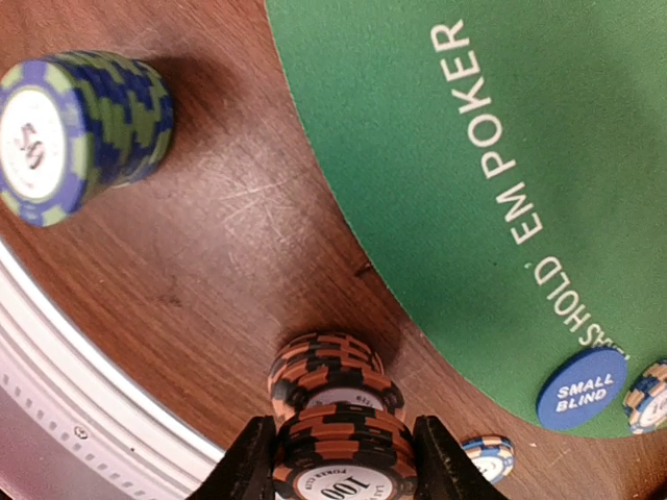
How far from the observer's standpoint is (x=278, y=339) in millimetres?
124

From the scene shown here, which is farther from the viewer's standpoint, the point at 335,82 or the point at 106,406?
the point at 106,406

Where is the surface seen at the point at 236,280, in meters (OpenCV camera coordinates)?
(-0.035, 0.011, 0.116)

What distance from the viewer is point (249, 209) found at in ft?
0.35

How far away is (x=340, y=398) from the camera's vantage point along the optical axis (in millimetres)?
97

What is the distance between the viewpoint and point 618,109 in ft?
0.28

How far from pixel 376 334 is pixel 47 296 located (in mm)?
150

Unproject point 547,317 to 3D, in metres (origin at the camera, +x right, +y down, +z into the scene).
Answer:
(0.077, 0.026, 0.113)

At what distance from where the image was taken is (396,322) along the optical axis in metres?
0.12

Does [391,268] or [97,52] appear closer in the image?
[97,52]

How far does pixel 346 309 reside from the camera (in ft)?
0.39

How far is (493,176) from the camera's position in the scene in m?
0.10

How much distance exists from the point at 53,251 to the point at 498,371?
0.19 m

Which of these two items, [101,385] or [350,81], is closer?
[350,81]

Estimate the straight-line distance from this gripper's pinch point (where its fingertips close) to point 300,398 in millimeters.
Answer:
18

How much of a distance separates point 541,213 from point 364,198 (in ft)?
0.19

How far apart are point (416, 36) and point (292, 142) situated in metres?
0.05

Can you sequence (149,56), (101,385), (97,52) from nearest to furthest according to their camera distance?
(97,52) < (149,56) < (101,385)

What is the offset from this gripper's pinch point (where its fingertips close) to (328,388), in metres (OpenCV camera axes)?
(-0.005, -0.014, 0.006)

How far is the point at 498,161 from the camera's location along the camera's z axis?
95mm

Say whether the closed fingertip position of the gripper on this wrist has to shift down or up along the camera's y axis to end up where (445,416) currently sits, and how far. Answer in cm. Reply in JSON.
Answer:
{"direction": "down", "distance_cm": 1.8}

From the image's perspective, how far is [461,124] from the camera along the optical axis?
9.2cm

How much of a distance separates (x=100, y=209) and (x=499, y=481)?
238 mm

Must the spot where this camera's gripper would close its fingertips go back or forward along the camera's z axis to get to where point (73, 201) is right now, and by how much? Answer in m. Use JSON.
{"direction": "back", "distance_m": 0.030}

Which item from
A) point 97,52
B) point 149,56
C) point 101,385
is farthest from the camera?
point 101,385

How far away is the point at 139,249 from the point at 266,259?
0.160 ft

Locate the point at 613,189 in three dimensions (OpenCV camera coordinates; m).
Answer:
(0.094, -0.020, 0.095)
